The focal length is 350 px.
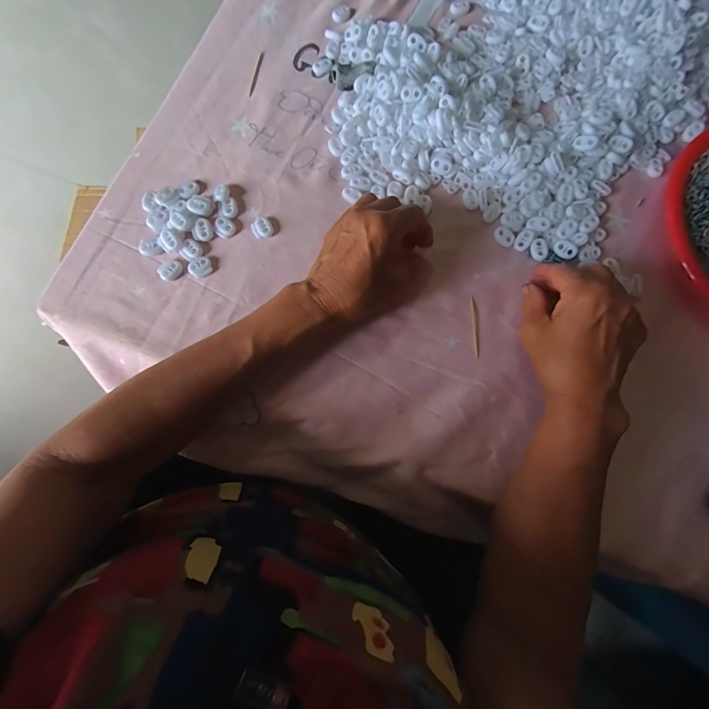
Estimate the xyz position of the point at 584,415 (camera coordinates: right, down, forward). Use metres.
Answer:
(0.174, 0.046, 0.262)

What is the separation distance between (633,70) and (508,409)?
40.1 cm

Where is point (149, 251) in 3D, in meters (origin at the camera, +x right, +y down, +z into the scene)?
(-0.201, -0.101, 0.340)

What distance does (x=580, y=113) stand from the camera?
373 mm

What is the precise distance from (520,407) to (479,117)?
0.975 feet

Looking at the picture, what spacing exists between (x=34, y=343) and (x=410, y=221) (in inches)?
69.28

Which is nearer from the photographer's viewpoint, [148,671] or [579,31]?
[148,671]

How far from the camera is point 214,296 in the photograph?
33.7 cm

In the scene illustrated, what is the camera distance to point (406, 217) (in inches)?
11.07

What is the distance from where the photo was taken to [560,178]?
357 millimetres

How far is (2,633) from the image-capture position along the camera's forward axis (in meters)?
0.170

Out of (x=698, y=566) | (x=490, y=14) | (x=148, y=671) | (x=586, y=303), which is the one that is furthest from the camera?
(x=490, y=14)

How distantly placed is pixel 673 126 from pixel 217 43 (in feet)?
1.669

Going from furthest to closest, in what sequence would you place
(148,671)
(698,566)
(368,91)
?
1. (368,91)
2. (698,566)
3. (148,671)

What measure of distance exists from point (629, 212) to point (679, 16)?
22.9 cm

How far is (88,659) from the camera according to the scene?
15.7 cm

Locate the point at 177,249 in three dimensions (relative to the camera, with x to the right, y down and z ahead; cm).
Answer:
(-17.4, -10.3, 34.1)

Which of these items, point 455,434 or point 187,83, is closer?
point 455,434

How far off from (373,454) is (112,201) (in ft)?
1.193

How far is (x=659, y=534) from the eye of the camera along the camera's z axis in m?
0.303

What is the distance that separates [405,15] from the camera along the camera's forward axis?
0.408 metres

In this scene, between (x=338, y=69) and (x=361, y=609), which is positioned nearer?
(x=361, y=609)

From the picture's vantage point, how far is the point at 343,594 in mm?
220
